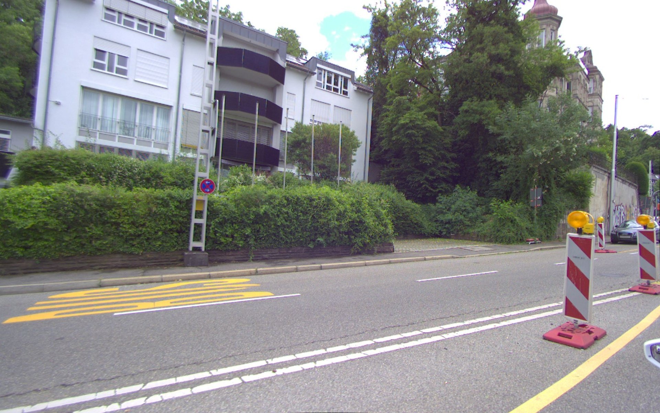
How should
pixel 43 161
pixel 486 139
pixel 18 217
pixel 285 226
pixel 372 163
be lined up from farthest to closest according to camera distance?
pixel 372 163 → pixel 486 139 → pixel 43 161 → pixel 285 226 → pixel 18 217

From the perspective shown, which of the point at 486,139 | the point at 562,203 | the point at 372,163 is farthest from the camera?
the point at 372,163

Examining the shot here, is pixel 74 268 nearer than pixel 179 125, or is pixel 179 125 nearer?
pixel 74 268

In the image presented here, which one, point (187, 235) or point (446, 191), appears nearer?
point (187, 235)

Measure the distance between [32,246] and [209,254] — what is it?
13.6ft

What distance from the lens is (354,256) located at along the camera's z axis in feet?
37.8

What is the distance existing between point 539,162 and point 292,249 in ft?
56.2

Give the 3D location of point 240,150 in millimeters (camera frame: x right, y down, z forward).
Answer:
(-5850, -3583, 21583)

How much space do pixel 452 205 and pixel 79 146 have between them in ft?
65.0

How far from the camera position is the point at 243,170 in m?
16.4

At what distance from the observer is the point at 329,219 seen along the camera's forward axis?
463 inches

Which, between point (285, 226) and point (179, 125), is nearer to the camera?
point (285, 226)

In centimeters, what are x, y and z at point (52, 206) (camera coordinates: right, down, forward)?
(-701, -6, 845)

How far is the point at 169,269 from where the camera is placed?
8507mm

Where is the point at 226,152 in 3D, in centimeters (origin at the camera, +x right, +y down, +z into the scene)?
(-669, -341, 2141)

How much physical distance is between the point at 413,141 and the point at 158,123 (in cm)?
1639

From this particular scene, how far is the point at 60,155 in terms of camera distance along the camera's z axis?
1314 centimetres

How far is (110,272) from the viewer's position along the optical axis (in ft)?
26.6

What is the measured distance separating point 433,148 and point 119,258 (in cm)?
2215

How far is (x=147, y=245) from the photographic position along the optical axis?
9468mm

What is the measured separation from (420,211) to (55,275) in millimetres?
17826

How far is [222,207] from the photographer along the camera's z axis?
10454 millimetres

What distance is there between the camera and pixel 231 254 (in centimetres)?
1055
